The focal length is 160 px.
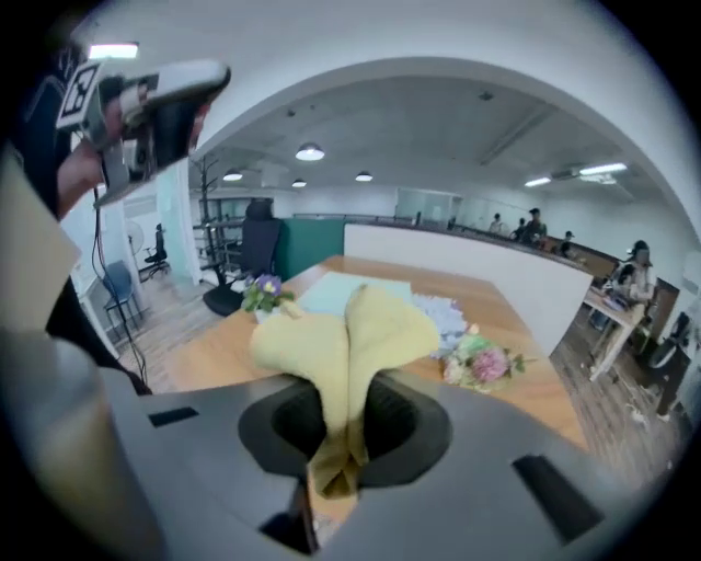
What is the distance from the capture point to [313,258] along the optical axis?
1.232m

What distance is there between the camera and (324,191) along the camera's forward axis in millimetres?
5161

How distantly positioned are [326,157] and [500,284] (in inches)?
190.40

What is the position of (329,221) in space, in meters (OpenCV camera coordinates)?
(-0.156, -0.407, 1.111)

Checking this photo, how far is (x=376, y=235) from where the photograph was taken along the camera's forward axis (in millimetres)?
985

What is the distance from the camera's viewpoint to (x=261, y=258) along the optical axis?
123.6cm

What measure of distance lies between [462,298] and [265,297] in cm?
72.0

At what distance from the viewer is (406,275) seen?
2.676ft

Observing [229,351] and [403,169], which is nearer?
[229,351]

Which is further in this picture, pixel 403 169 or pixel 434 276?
pixel 403 169

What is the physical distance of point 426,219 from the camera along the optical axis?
5.099 m

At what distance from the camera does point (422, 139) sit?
9.843 feet

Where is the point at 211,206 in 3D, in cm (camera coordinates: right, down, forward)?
(-405.0, -214.4, 373.5)

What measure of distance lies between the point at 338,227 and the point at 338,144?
12.278 feet

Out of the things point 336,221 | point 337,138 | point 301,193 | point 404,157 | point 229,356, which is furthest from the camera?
point 301,193

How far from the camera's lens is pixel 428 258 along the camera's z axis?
35.95 inches

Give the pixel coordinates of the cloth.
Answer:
(348, 341)

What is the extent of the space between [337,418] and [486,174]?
6.224 metres
